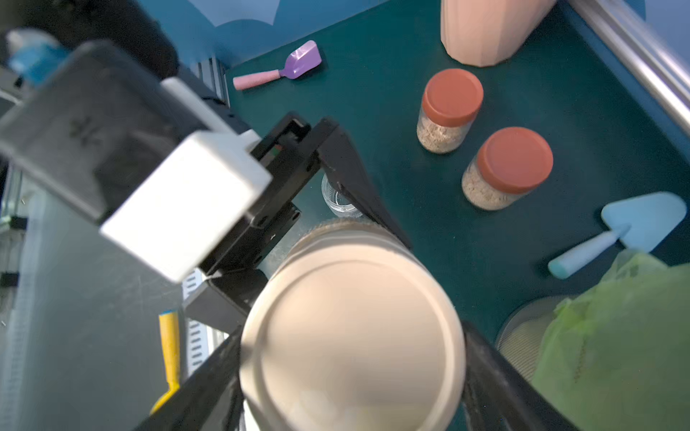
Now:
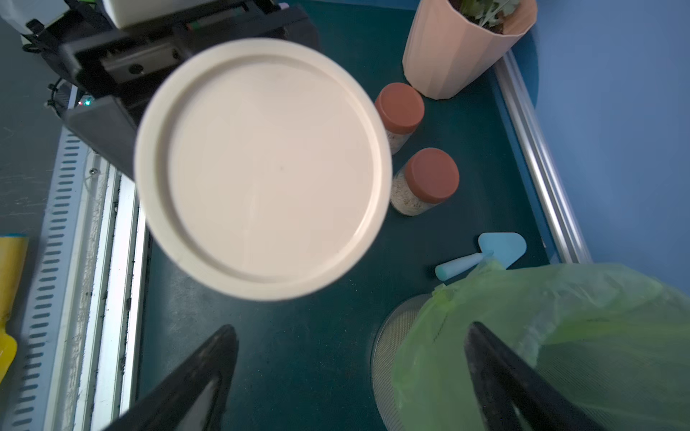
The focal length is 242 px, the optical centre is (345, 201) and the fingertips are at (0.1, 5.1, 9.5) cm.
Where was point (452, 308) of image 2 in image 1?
[591, 330]
